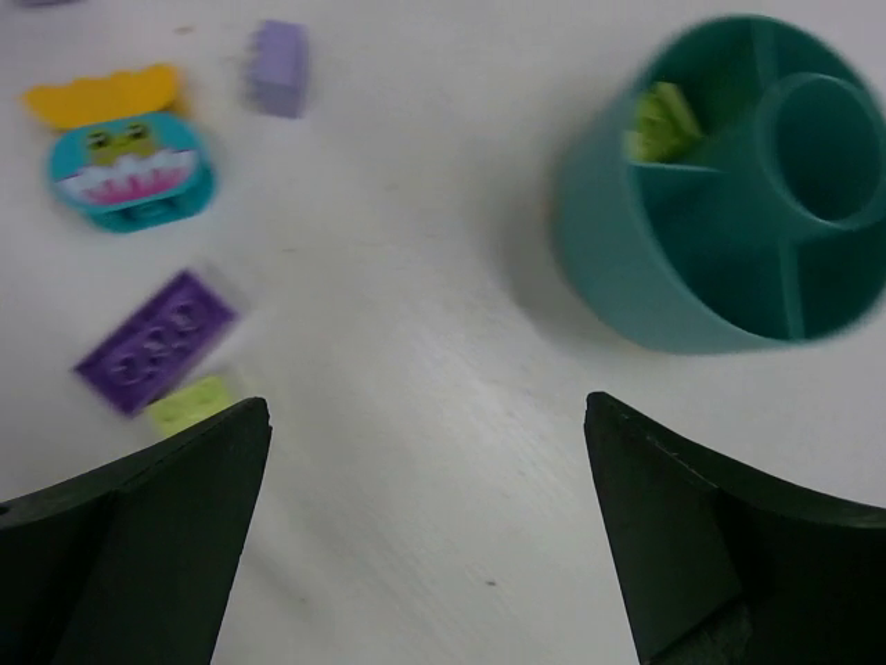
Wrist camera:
Seen from the camera, which direction should I sweep my arm to get from the teal cup over to the purple brick @ (x=146, y=356): left or right?
=> left
If the photo is rotated 180 degrees, on which side of the teal cup does the pale green square plastic brick @ (x=186, y=408) appear, left or right?
=> right
If you crop this photo from the top edge downward, is the teal cup the last of the two to be cut away, compared with the purple brick @ (x=146, y=356)?
=> no
